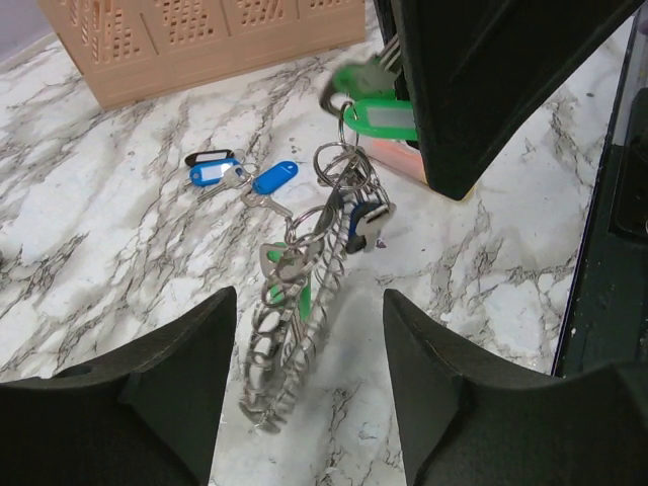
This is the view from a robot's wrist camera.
For the fingers to line up with the key @ (253,199), the hand should shift 6 centimetres left.
Only counting the approach direction, the key @ (253,199) is forward of the fingertip plane by 18 centimetres.
